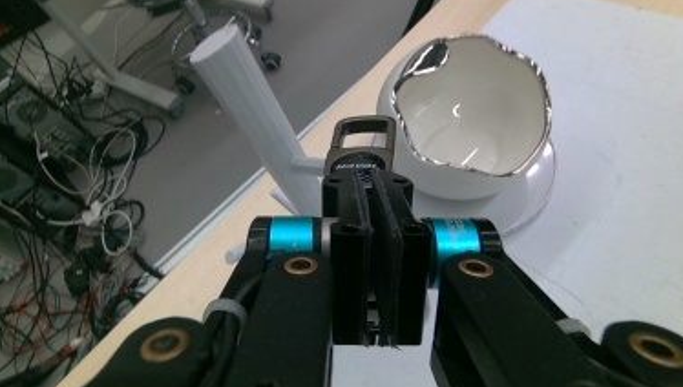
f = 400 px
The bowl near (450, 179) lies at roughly 0.29 meters from the camera.
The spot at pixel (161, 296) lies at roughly 0.40 meters from the camera.
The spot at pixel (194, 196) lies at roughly 1.27 meters from the camera.
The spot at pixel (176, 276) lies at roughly 0.40 meters from the camera.
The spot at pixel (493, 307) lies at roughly 0.06 meters from the camera.
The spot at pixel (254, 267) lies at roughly 0.08 meters from the camera.
